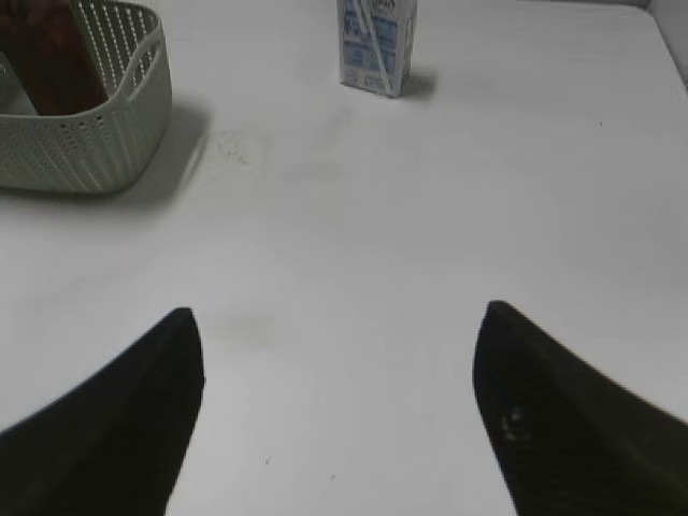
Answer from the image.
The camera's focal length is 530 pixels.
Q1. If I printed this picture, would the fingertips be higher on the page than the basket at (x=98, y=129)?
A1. no

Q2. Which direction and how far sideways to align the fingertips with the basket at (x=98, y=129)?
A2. left by 15.8 centimeters

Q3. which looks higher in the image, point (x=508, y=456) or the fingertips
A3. the fingertips

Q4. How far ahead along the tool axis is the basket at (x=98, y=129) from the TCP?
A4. about 26.0 centimeters

